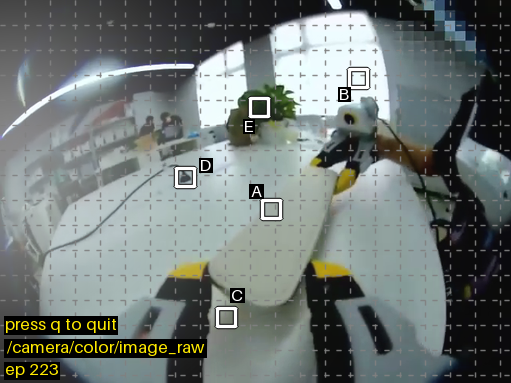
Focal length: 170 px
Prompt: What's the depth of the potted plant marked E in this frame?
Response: 88.5 cm

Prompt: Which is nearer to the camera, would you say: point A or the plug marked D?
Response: point A

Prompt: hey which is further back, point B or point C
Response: point B

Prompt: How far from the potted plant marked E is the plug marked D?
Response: 64.4 cm

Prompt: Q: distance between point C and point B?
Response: 258.6 cm

